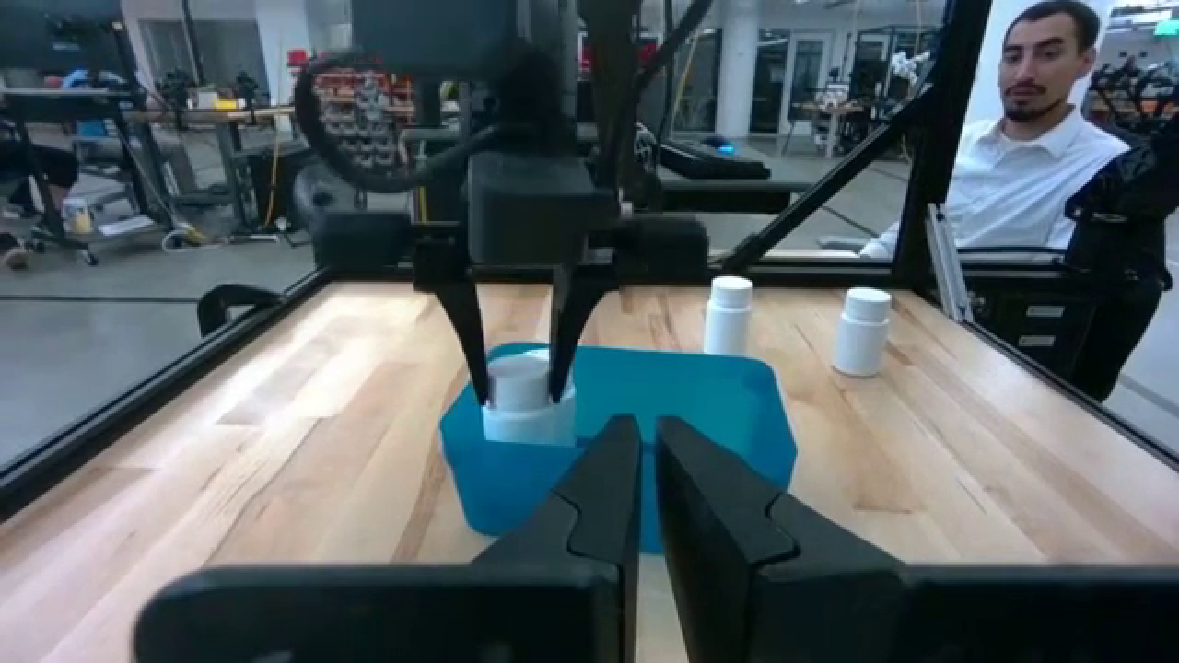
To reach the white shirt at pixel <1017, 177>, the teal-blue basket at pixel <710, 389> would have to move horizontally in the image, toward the right.
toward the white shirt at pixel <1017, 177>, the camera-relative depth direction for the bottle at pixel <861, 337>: farther
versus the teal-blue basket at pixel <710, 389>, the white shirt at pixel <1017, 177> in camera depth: farther
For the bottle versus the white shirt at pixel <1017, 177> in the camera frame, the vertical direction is down.
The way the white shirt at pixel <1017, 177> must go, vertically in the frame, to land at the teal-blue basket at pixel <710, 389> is down.
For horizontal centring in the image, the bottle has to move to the left.
